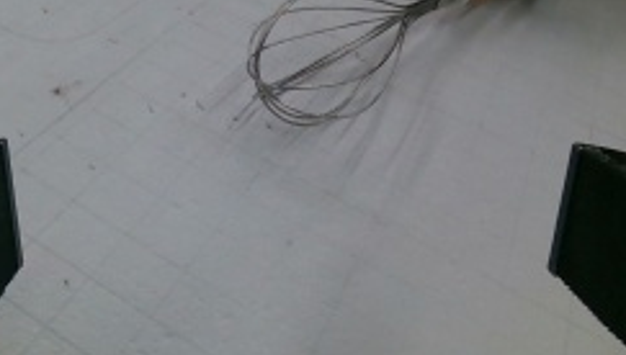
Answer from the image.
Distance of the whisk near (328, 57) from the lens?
The camera is 27.7 cm from the whisk near (328, 57).

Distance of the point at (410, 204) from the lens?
The camera is 22.8 cm from the point at (410, 204).

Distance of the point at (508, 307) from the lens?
The camera is 20.8 cm from the point at (508, 307).

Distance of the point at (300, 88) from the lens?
The camera is 25.7 cm from the point at (300, 88).

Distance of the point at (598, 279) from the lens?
The camera is 9.0 cm from the point at (598, 279).

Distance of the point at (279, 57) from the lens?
The camera is 26.7 cm from the point at (279, 57).

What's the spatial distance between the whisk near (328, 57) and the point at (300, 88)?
Estimated: 3.0 cm.

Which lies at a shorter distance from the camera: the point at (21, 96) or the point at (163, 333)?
The point at (163, 333) is nearer the lens.

